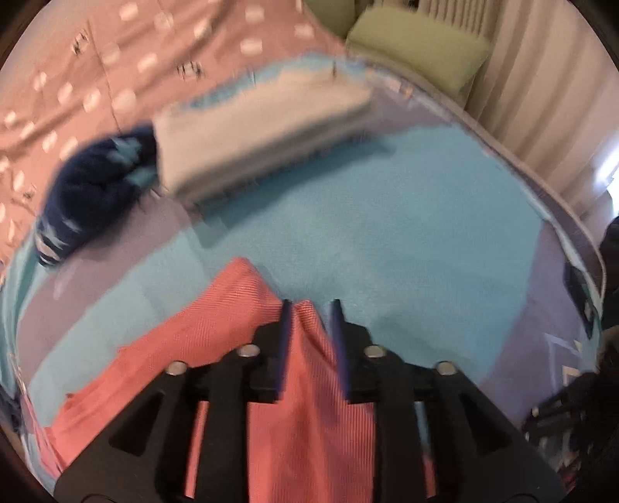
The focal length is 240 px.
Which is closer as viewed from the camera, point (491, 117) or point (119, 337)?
point (119, 337)

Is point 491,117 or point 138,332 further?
point 491,117

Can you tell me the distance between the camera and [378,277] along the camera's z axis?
168mm

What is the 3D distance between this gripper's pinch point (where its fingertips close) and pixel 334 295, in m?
0.04

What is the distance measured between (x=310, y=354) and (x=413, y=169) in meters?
0.21

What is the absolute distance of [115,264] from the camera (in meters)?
0.18

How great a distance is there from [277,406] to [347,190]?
0.589ft

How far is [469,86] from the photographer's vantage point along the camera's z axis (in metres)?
0.65

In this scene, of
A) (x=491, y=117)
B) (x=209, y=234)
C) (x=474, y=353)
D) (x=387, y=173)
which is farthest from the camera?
(x=491, y=117)

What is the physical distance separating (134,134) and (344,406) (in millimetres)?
351

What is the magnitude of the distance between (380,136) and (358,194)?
0.12 meters

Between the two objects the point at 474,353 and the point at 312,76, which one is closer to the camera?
the point at 474,353

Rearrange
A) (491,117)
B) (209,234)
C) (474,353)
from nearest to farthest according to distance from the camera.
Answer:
1. (474,353)
2. (209,234)
3. (491,117)

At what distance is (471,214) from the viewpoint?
21.0 centimetres

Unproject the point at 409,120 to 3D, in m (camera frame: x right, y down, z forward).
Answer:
(0.154, -0.192, 0.307)

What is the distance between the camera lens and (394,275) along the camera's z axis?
168 millimetres

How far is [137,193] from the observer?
21.8cm

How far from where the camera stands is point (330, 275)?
169 mm

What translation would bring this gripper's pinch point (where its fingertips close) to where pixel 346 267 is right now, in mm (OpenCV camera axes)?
(27, -19, 41)

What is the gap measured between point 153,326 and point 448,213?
0.28 m

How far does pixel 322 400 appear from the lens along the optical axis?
0.395 ft

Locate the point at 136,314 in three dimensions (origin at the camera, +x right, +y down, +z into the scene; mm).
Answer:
(-145, 58, 154)

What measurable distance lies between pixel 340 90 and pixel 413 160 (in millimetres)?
114

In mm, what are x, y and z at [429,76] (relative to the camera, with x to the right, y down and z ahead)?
(389, -547, 552)

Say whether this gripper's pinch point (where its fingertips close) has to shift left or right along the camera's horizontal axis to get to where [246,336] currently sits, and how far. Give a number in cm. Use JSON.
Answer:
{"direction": "left", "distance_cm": 4.1}

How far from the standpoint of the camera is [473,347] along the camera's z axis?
138 millimetres

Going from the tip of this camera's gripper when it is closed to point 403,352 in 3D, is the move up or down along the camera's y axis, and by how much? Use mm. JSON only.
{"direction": "down", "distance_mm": 38}
